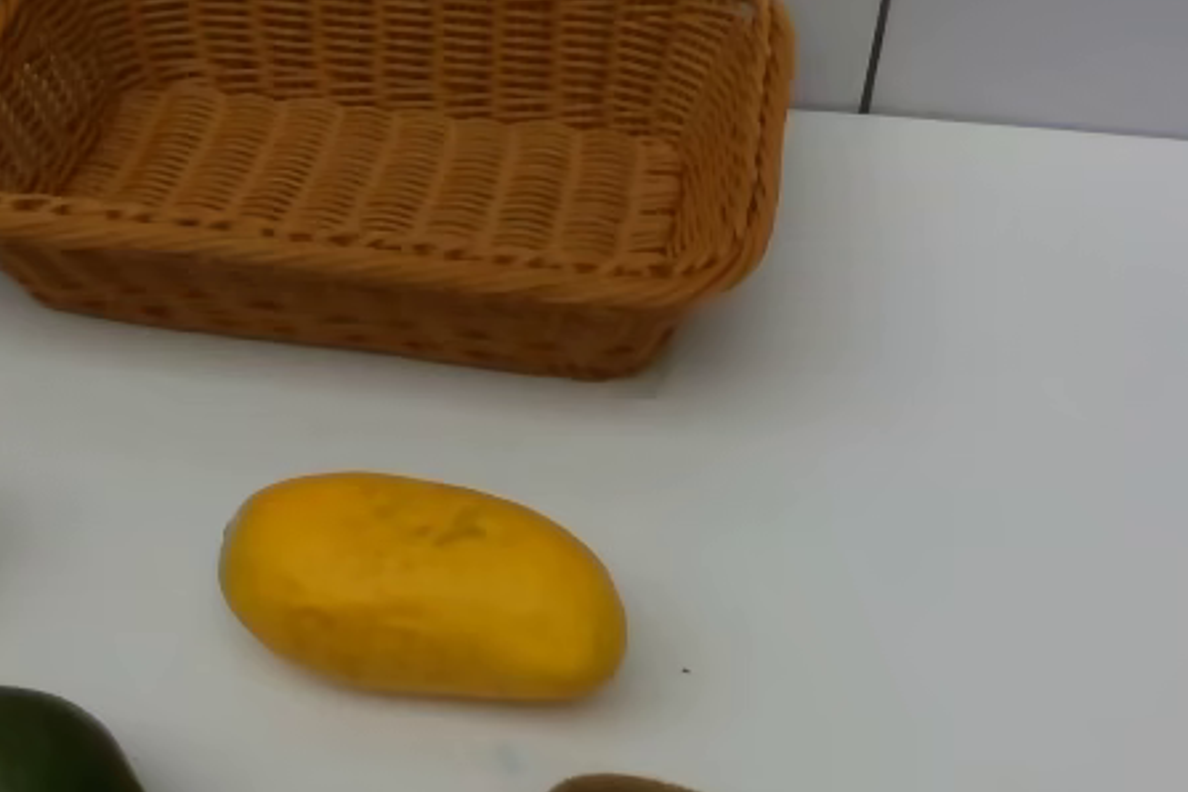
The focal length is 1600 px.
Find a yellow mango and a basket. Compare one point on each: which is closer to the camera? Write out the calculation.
Yellow mango: at (386, 583), depth ≈ 43.5 cm
Basket: at (487, 160), depth ≈ 63.0 cm
Depths: 43.5 < 63.0
Closer: yellow mango
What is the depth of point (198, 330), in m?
0.568
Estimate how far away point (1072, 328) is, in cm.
55.6
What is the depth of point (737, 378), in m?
0.545
